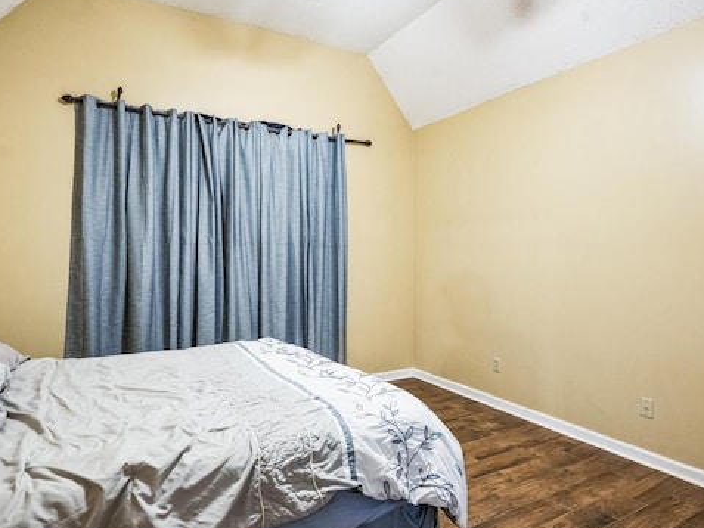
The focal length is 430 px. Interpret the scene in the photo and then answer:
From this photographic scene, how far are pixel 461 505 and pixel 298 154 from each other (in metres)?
2.65

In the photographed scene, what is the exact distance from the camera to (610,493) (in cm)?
223

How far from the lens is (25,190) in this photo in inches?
99.7

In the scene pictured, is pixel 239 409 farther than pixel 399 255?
No

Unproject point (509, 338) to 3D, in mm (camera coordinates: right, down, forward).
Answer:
(1153, 549, 3306)

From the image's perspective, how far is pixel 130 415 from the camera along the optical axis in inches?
58.2

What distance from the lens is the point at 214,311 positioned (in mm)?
2987

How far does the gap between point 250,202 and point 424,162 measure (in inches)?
69.4

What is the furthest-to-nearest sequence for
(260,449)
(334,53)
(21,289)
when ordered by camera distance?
(334,53) > (21,289) > (260,449)

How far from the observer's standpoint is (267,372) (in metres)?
1.97

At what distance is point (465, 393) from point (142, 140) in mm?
3144

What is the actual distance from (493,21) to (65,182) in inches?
120

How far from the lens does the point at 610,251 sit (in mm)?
2716

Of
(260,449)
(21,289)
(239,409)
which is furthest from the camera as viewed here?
(21,289)

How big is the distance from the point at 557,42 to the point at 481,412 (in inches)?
102

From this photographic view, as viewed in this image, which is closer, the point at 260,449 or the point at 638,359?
the point at 260,449

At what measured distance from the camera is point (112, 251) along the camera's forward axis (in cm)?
269

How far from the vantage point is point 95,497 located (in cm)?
104

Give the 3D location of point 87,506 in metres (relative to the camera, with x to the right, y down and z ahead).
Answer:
(-0.66, 0.60, 1.03)

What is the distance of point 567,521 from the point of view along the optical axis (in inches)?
78.0

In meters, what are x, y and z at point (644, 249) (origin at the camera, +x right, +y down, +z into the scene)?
(1.63, -0.08, 2.57)

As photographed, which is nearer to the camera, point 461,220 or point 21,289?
point 21,289

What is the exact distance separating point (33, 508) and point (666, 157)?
3.09m
